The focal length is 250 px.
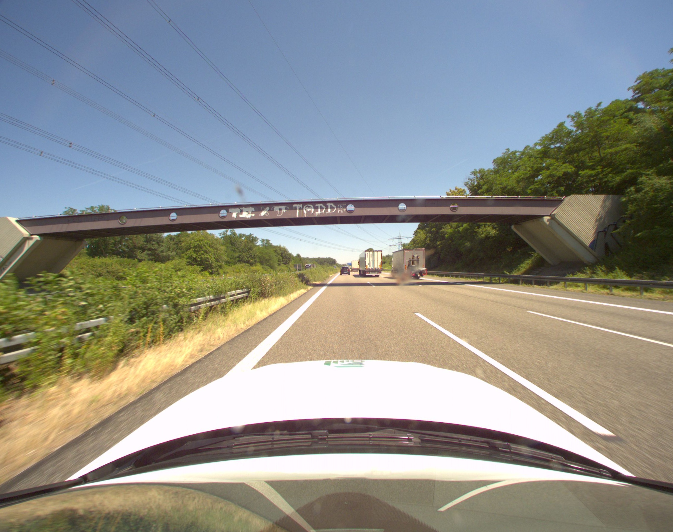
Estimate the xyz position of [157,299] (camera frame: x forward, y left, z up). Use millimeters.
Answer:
(5165, 3776, -698)

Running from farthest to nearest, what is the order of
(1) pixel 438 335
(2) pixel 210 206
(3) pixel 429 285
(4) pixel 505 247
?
(4) pixel 505 247 → (3) pixel 429 285 → (2) pixel 210 206 → (1) pixel 438 335

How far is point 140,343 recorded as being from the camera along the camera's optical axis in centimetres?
452

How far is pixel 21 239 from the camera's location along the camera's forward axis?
64.0ft

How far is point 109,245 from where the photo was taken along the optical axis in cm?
4920

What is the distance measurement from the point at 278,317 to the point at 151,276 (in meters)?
3.47

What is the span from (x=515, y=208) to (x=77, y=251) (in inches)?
1492

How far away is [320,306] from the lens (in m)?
10.1

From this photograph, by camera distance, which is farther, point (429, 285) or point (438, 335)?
point (429, 285)

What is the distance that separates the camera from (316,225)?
22946 millimetres

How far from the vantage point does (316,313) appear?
8539mm

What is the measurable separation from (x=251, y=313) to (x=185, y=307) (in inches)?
83.2

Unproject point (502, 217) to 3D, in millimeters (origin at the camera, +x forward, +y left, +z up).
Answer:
(20869, -13324, 3834)

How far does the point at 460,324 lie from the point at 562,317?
342 cm

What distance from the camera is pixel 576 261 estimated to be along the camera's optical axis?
20.9 m

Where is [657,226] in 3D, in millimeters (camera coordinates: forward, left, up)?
(15147, -19044, 2277)

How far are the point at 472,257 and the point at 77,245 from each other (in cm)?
4419

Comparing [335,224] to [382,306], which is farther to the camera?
[335,224]

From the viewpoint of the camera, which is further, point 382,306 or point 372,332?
point 382,306

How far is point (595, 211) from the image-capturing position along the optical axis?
1871 centimetres

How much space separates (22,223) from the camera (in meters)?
19.9

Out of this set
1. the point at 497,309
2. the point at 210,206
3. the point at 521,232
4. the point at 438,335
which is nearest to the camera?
the point at 438,335

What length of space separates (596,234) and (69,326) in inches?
1076
